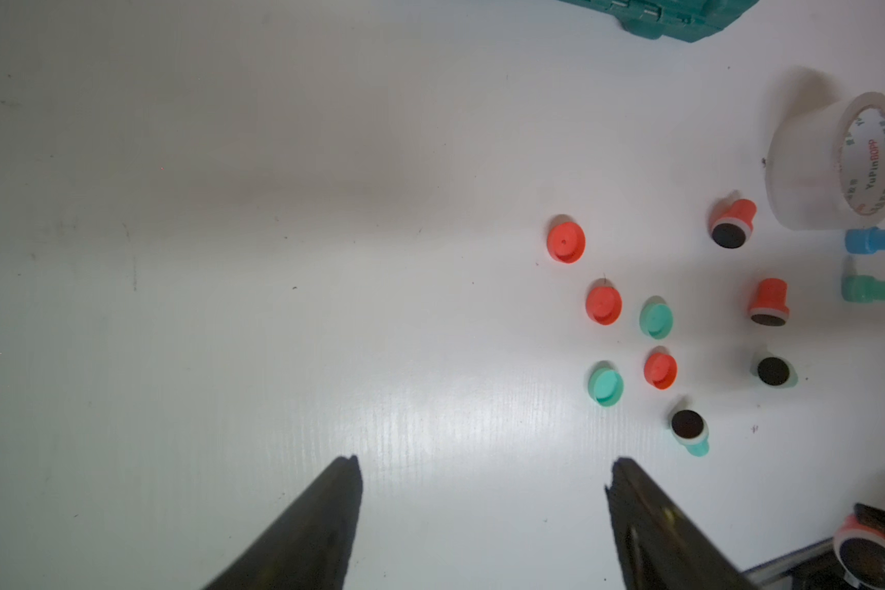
Along the approach axis only, how far from the fingertips to the red cap at 567,239?
Answer: ~16.3 centimeters
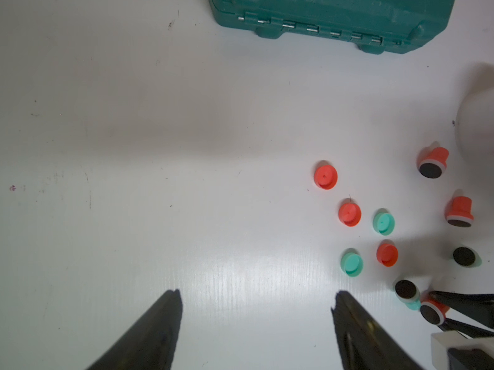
Along the approach axis only, how far from the fingertips to the red cap at 326,174?
Answer: ~15.8 centimeters
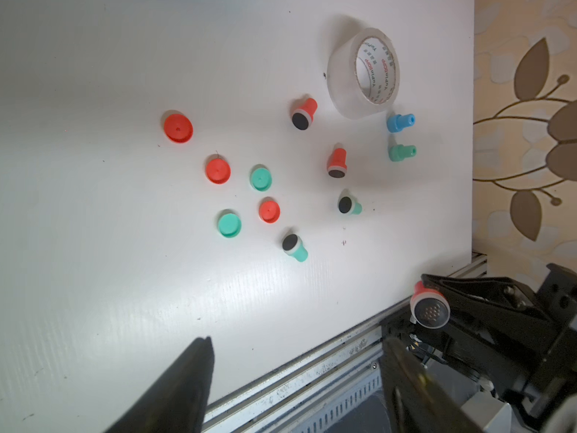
Along the approach axis only, how far from the fingertips to the red cap at 177,125?
Answer: ~19.6 centimeters
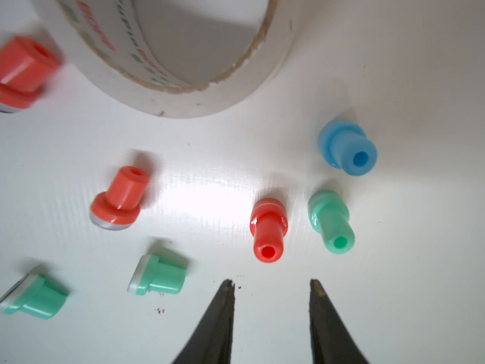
Along the approach axis only, how far from the fingertips to the red cap at 269,224?
Answer: ~3.9 centimeters
